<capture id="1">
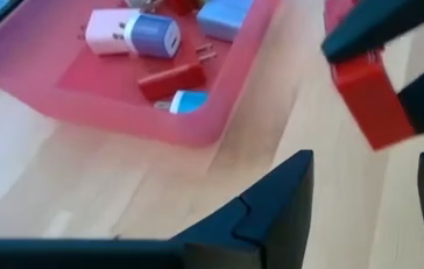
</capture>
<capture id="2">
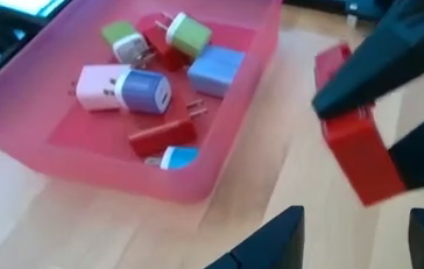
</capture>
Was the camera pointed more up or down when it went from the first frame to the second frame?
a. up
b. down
a. up

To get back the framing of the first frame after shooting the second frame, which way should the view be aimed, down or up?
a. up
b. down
b. down

